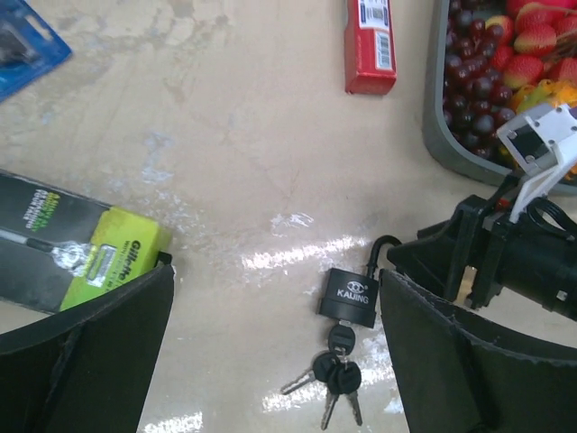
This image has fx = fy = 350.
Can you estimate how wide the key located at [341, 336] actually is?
2.7 centimeters

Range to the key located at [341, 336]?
34.1 centimeters

